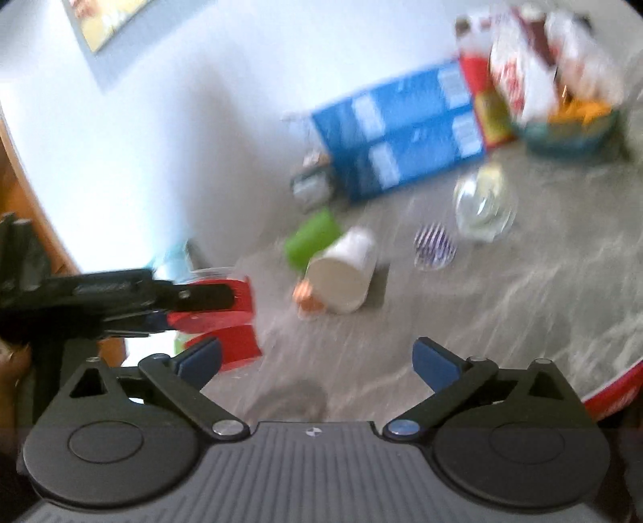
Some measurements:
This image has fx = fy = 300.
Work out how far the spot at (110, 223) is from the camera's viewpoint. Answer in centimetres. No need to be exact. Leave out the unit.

91

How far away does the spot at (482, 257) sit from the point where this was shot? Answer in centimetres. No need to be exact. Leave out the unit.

29

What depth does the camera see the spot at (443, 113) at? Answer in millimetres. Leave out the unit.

473

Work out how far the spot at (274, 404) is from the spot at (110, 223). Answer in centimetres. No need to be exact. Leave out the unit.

102

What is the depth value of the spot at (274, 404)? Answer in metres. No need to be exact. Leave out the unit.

0.26

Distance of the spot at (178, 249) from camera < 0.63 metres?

no

